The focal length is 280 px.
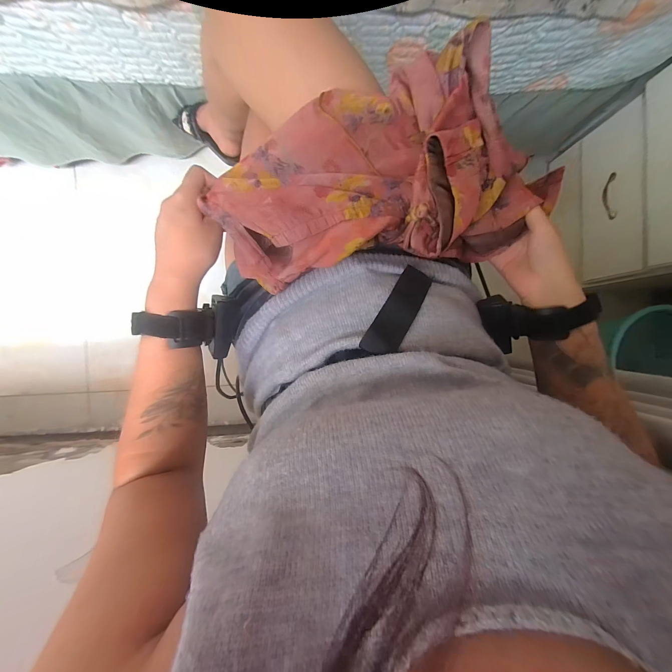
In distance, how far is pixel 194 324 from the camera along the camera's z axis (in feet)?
0.94

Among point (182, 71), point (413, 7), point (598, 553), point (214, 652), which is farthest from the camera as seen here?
point (182, 71)

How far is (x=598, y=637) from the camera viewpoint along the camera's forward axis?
0.10 meters

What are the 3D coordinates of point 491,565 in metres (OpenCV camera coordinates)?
(0.067, 0.098, 0.122)

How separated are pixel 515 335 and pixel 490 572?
0.947ft

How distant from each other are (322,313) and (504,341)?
0.23 metres

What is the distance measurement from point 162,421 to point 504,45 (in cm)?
86.5

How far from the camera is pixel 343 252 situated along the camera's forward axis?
10.62 inches

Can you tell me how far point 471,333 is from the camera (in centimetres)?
28.6

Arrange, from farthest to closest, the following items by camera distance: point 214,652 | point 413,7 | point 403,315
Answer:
point 413,7
point 403,315
point 214,652

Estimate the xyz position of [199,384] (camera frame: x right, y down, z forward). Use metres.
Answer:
(-0.145, 0.052, 0.302)

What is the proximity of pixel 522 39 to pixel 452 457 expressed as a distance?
0.81 metres

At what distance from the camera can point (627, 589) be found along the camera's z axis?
4.38 inches

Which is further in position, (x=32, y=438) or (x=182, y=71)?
(x=32, y=438)

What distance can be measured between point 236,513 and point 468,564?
11.8 centimetres

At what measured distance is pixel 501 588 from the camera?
11.7 cm

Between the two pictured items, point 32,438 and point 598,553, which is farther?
point 32,438

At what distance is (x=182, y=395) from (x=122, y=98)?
2.538 ft

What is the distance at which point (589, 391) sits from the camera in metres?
0.29

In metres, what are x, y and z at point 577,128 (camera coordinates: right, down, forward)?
(0.741, -0.637, 0.873)

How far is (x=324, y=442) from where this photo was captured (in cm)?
17.2

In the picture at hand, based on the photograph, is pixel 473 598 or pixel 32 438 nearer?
pixel 473 598

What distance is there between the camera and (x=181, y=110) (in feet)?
2.32
